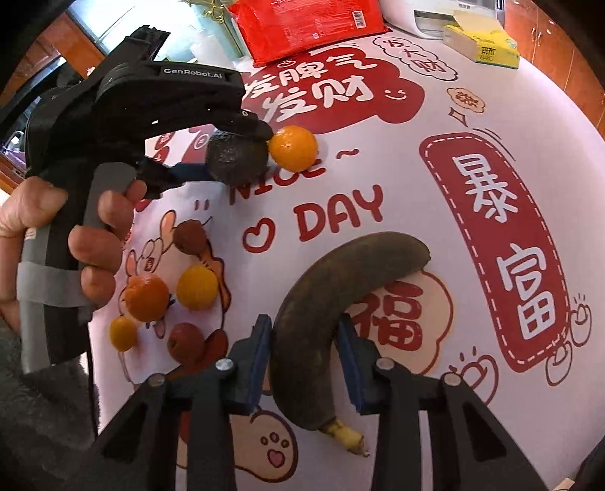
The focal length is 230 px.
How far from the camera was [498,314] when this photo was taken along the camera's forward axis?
4.38 inches

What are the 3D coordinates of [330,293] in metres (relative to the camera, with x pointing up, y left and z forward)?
(-0.016, -0.013, 0.110)

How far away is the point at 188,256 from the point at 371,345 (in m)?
0.18

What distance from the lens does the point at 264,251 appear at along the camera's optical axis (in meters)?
0.17

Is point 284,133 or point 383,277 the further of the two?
point 284,133

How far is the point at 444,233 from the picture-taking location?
14.0 centimetres

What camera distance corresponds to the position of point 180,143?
0.934ft

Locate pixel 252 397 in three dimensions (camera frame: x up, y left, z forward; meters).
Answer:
(-0.047, 0.017, 0.067)

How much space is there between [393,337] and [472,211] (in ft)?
0.37

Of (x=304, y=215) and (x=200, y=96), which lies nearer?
(x=200, y=96)

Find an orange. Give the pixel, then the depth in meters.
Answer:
(293,147), 0.160 meters

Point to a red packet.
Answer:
[306,27]

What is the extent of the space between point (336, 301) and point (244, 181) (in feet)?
0.42

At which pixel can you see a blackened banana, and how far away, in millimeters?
[340, 283], 111 millimeters

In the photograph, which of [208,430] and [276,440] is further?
[276,440]

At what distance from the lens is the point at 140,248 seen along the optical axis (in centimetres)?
22.9

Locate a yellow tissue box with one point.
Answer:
(480,45)

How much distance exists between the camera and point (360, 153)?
0.18 meters

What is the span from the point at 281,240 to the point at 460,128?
21.0cm

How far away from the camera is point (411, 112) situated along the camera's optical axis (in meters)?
0.18

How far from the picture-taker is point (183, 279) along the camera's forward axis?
156 millimetres
